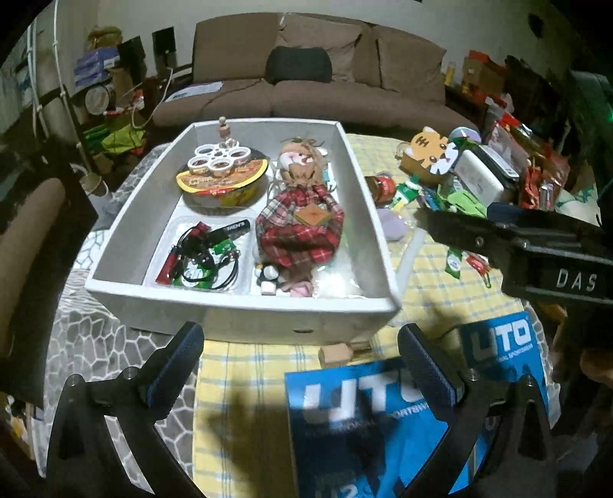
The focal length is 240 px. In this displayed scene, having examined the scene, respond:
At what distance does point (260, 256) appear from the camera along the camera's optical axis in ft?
0.953

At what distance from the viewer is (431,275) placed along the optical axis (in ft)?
1.094

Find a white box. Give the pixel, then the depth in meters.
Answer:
(245, 310), 0.183 meters

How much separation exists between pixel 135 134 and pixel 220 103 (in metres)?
0.608

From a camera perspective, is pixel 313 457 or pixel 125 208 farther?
pixel 125 208

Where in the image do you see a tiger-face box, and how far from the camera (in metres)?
[433,153], 0.455 metres

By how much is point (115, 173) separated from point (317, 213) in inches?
64.44

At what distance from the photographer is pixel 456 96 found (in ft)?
3.764

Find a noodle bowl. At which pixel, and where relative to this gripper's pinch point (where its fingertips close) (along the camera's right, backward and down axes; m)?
[222,180], offset (-0.128, -0.228, -0.155)

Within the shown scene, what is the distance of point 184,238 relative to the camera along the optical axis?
30.8cm

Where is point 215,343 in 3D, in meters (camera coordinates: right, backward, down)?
(-0.103, -0.254, 0.106)

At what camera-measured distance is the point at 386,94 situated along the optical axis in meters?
1.108

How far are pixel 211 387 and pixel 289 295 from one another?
15.2cm

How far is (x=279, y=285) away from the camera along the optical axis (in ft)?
0.968

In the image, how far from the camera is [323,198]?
0.999 ft

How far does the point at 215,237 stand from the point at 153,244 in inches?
4.16

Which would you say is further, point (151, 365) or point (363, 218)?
point (363, 218)

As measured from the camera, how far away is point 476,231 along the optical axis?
3.32 inches

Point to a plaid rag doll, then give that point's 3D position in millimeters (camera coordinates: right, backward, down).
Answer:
[299,226], at (-2, -238, -28)

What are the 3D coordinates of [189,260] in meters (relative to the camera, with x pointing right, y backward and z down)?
(-0.158, -0.306, 0.008)

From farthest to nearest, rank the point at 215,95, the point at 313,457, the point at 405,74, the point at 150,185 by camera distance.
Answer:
the point at 405,74
the point at 215,95
the point at 150,185
the point at 313,457
